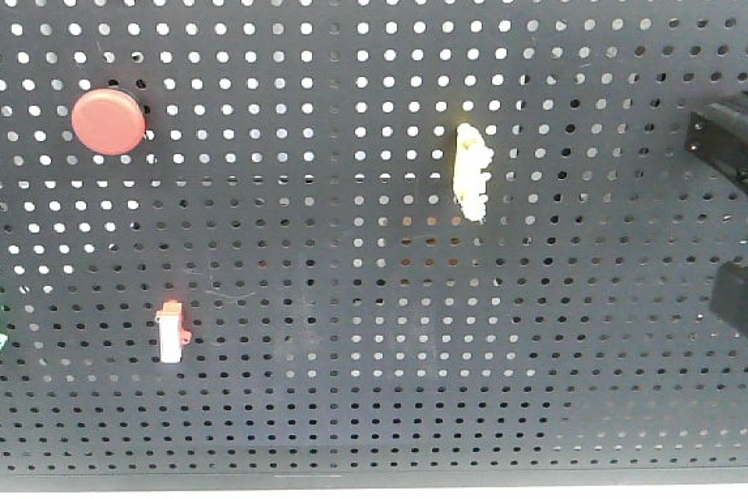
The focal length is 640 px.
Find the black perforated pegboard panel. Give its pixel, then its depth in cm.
(307, 56), 36.5 cm
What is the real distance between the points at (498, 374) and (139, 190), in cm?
28.8
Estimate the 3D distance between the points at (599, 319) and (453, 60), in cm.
21.9
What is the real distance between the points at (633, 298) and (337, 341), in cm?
20.8
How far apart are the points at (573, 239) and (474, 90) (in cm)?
12.9
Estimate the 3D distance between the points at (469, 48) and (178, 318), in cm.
25.4
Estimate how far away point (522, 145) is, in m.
0.393
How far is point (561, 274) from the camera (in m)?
0.435
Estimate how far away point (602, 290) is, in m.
0.441
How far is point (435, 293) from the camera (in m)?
0.437
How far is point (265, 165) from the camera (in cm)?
39.5
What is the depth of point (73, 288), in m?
0.432
